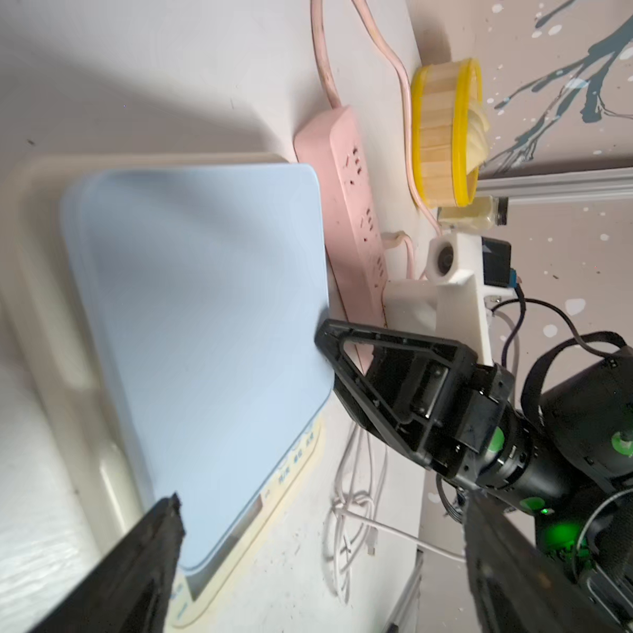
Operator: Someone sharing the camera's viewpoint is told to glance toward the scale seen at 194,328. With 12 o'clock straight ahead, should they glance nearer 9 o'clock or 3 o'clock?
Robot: 9 o'clock.
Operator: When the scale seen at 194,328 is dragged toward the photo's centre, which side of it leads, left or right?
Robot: Right.
